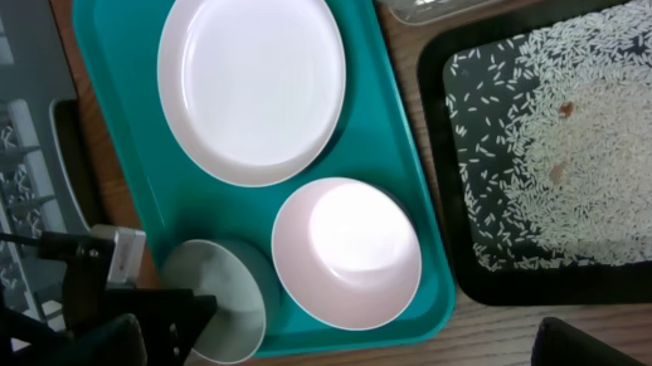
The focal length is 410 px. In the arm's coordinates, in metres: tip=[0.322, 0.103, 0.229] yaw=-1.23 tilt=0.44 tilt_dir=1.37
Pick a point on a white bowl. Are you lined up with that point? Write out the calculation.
White bowl: at (346, 249)
Spot straight below the gripper: (453, 177)
Offset right in the picture: about -0.085 m
Offset up in the picture: about -0.069 m
Picture right, in the arm's axes = (cos(yaw), sin(yaw)) = (cos(-1.23), sin(-1.23)) = (0.334, -0.942)
Picture up, in the arm's axes = (-sin(yaw), cos(yaw)) = (0.942, 0.334)
Move = offset right * picture right + offset up * picture up = -0.085 * (0.334, -0.942) + (-0.069) * (0.942, 0.334) = (-0.093, 0.057) m
Goal = tip + move = (0.322, 0.103) + (-0.093, 0.057) = (0.229, 0.160) m
Distance to move = sqrt((-0.093)^2 + 0.057^2) = 0.109 m
Lined up (within 0.02 m)? 0.109 >= 0.02, so no
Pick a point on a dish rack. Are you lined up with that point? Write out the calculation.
Dish rack: at (5, 193)
Spot straight below the gripper: (453, 177)
Offset right in the picture: about -0.402 m
Offset up in the picture: about -0.032 m
Picture right, in the arm's axes = (cos(yaw), sin(yaw)) = (cos(-1.23), sin(-1.23)) = (0.334, -0.942)
Picture up, in the arm's axes = (-sin(yaw), cos(yaw)) = (0.942, 0.334)
Move = offset right * picture right + offset up * picture up = -0.402 * (0.334, -0.942) + (-0.032) * (0.942, 0.334) = (-0.164, 0.368) m
Goal = tip + move = (0.322, 0.103) + (-0.164, 0.368) = (0.158, 0.471) m
Distance to move = sqrt((-0.164)^2 + 0.368^2) = 0.403 m
Lined up (within 0.02 m)? 0.403 >= 0.02, so no
